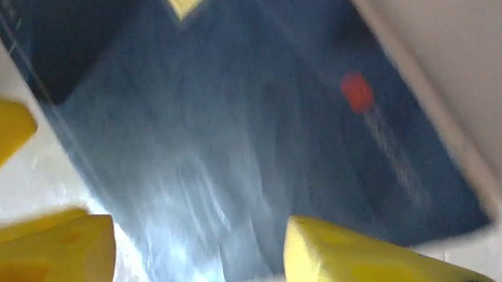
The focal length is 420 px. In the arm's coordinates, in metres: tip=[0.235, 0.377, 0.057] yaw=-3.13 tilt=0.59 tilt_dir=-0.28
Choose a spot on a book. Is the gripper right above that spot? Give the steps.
Book: at (198, 55)
Going straight down, the gripper lands at: (257, 180)
Offset right in the picture ≈ -0.021 m
Offset up in the picture ≈ 0.032 m
Picture right, in the arm's axes = (cos(yaw), sin(yaw)) = (cos(-3.13), sin(-3.13)) = (-1.000, -0.012)
Picture up, in the arm's axes = (-sin(yaw), cos(yaw)) = (0.012, -1.000)
Move = offset right × picture right + offset up × picture up = -0.021 × (-1.000, -0.012) + 0.032 × (0.012, -1.000) = (0.021, -0.032) m
Target = tip + move = (0.235, 0.377) + (0.021, -0.032) = (0.256, 0.345) m
Length of the move = √(0.021² + (-0.032)²) = 0.038 m
Lined up (within 0.02 m)? 0.038 ≥ 0.02, so no
